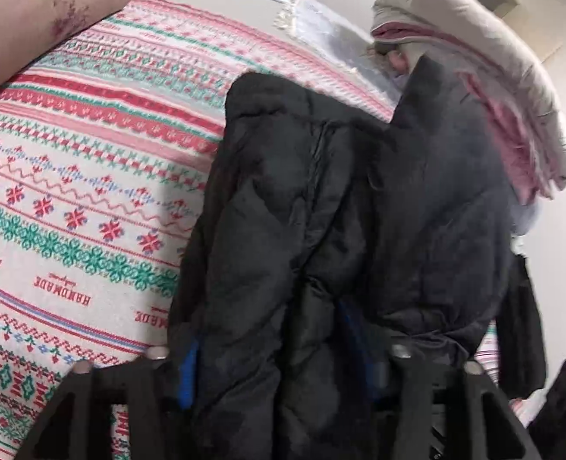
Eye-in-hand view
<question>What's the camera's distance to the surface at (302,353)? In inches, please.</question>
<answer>approximately 4.2 inches</answer>
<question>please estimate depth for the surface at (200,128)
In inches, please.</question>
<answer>approximately 8.8 inches</answer>
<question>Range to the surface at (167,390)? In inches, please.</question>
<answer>approximately 2.5 inches</answer>
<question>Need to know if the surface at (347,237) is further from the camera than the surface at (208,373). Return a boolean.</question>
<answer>true</answer>
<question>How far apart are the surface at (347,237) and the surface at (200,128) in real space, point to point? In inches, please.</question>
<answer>approximately 6.9 inches</answer>
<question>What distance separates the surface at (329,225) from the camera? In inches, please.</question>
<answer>approximately 4.9 inches</answer>
